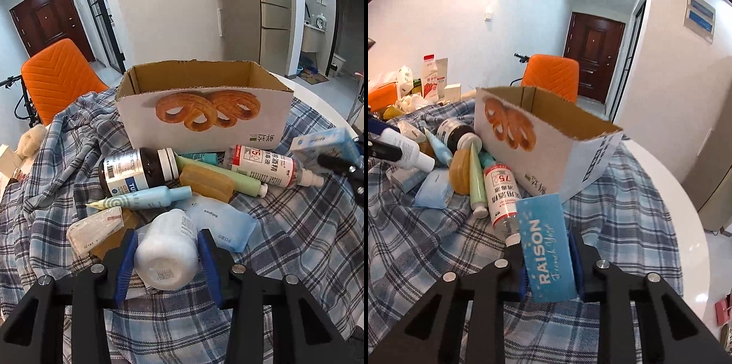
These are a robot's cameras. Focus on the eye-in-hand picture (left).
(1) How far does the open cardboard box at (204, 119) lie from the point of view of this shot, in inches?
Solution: 7.9
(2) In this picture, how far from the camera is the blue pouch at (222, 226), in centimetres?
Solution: 17.3
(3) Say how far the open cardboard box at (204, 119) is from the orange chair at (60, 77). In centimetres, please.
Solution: 101.9
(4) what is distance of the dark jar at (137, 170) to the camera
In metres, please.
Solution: 0.189
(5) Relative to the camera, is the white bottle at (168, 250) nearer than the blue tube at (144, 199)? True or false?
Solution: true
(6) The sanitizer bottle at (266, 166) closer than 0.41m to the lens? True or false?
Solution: true
